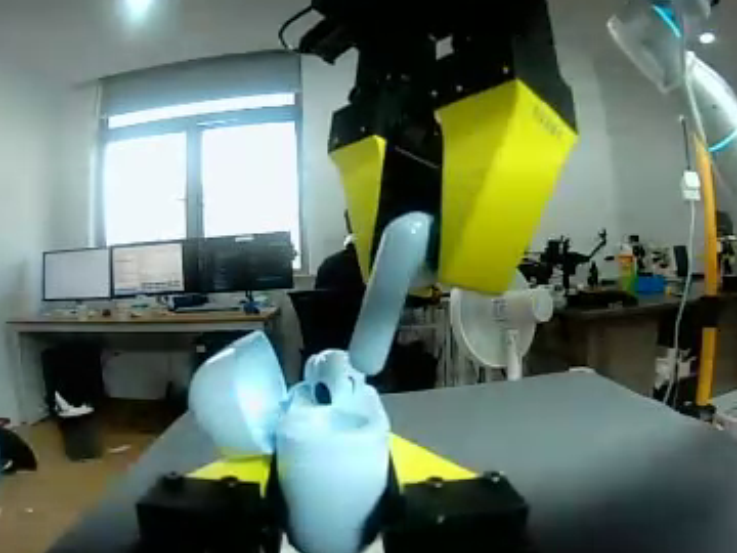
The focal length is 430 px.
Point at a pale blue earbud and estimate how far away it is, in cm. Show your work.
Position in the image: (389, 285)
Edge pixels: (369, 374), (417, 213)
Size in the image = √((417 − 369)² + (374 − 213)²) = 168 px
Physical size ≈ 3.4 cm
Distance = focal length × physical size ÷ size in the image = 430 × 3.4 ÷ 168 = 8.7 cm
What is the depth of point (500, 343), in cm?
117.2
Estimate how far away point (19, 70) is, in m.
2.159
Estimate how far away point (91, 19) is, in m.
2.062
